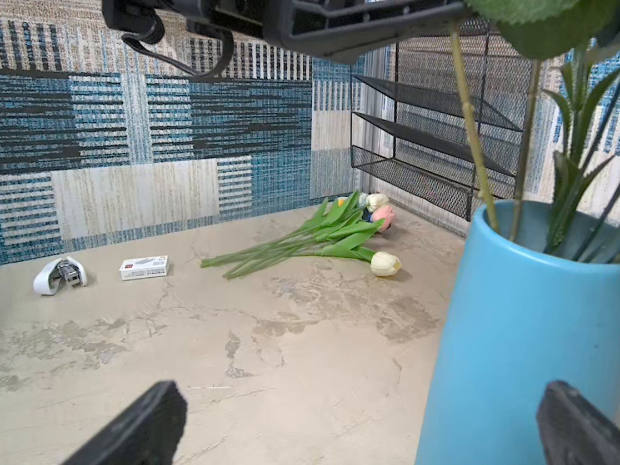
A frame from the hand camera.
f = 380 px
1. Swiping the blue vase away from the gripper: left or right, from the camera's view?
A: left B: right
B
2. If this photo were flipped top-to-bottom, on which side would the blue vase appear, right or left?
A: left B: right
B
